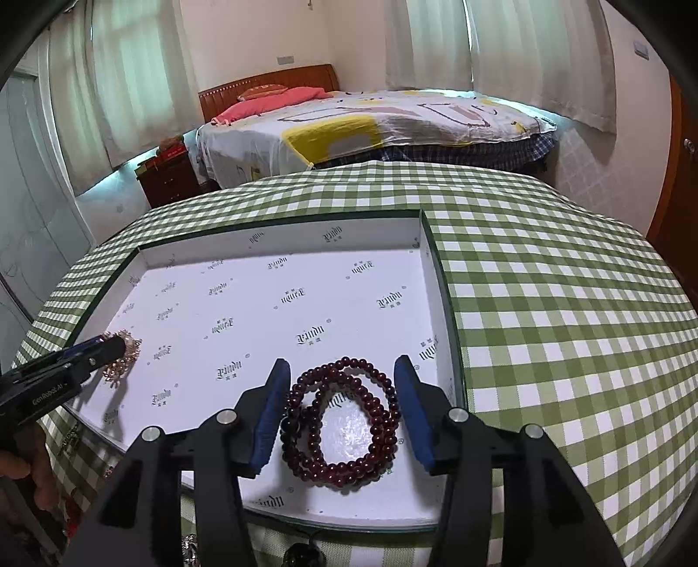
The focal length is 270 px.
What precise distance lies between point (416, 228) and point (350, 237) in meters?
0.06

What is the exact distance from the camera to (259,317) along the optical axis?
188 millimetres

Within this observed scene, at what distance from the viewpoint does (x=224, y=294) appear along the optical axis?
0.696ft

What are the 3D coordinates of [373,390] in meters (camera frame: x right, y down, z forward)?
(0.018, 0.048, 0.137)

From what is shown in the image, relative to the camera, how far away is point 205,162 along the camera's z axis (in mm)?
1635

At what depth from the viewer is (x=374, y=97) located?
1078 millimetres

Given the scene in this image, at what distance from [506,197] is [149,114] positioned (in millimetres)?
2507

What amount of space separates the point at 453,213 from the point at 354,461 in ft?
0.82

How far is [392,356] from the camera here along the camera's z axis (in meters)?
0.15

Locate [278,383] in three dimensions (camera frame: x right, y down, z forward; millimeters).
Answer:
(-24, 33, 101)

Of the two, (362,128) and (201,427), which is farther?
(362,128)

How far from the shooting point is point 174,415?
0.14 metres

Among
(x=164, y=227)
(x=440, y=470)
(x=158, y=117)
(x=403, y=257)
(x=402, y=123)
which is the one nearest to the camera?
(x=440, y=470)

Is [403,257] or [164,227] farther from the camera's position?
[164,227]

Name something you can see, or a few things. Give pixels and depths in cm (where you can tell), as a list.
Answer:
- shallow white box (279, 253): 24.0 cm
- green checked tablecloth (545, 305): 15.8 cm
- dark red bead bracelet (344, 418)

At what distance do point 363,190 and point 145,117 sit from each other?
93.37 inches

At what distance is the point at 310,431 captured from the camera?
121 millimetres

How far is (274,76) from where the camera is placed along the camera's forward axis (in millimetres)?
1770
